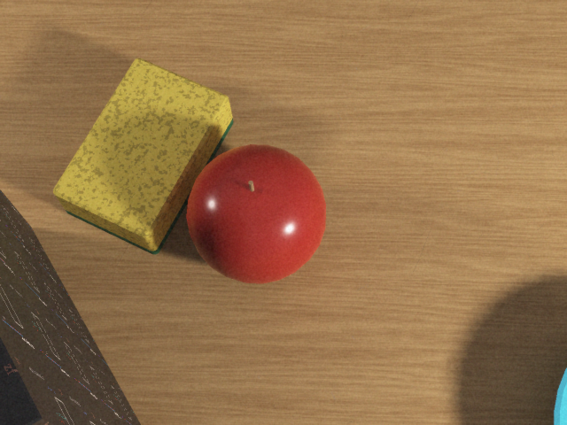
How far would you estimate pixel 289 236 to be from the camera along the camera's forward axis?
540 mm

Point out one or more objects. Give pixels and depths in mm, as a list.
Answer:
- sponge (144, 155): 594 mm

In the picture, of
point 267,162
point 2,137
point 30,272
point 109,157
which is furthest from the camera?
point 2,137

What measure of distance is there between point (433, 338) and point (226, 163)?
163 millimetres

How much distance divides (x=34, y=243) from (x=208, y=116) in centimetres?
13.1

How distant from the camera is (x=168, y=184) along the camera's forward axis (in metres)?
0.586

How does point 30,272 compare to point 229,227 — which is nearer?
point 30,272

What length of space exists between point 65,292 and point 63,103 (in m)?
0.140

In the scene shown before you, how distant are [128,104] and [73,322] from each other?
5.95 inches

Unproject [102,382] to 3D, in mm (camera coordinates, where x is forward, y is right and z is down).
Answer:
(493, -92, 87)

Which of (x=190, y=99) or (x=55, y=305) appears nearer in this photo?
(x=55, y=305)

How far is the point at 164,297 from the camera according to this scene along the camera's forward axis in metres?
0.597

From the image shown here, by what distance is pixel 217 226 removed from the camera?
53.9 centimetres

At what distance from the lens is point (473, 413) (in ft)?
1.849

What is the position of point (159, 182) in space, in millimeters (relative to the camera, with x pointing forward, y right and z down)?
(587, -75, -18)

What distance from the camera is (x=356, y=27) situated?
660 millimetres

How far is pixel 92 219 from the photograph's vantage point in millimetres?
598

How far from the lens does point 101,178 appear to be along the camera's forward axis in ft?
1.934
